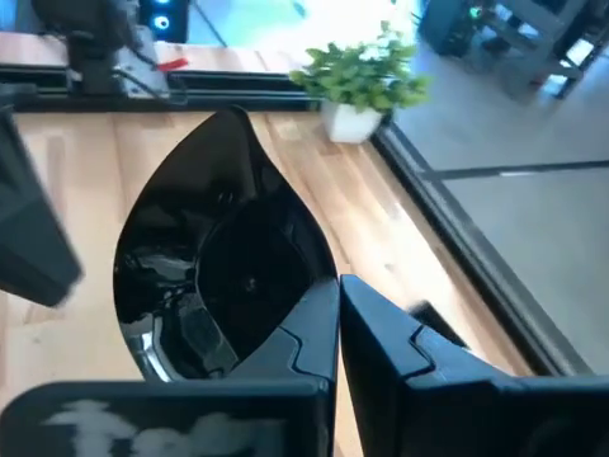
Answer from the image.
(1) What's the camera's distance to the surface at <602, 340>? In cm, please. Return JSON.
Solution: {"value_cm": 163.9}
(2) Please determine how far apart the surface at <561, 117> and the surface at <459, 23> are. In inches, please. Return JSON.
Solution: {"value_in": 41.0}
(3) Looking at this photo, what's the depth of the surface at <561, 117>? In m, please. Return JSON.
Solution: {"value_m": 3.033}
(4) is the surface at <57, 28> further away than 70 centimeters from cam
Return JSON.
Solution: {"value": false}
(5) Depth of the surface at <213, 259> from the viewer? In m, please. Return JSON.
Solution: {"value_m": 0.134}
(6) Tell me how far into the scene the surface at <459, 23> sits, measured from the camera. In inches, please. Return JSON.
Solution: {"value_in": 123.3}
